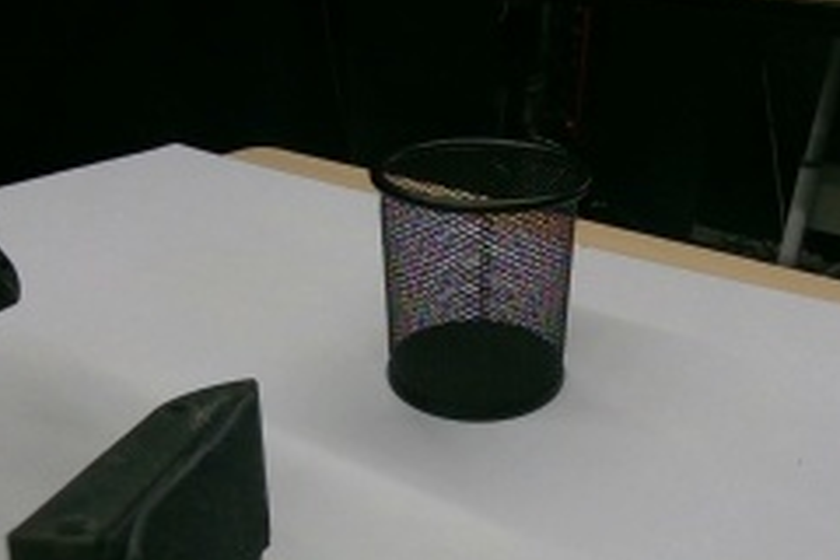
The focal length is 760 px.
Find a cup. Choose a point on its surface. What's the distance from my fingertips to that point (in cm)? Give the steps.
Where the fingertips would meet: pixel (559, 417), depth ≈ 11.2 cm
Cup: pixel (446, 201), depth ≈ 27.6 cm
Ahead = object depth - fingertip depth = 27.6 - 11.2 = 16.4 cm
Right of the fingertips ≈ -2.8 cm
Down from the fingertips ≈ -6.9 cm
Total distance = √(ahead² + right² + down²) = √(16.4² + (-2.8)² + (-6.9)²) = 18.0 cm
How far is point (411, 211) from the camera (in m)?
0.29
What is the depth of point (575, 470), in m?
0.30
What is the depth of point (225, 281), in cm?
43.7
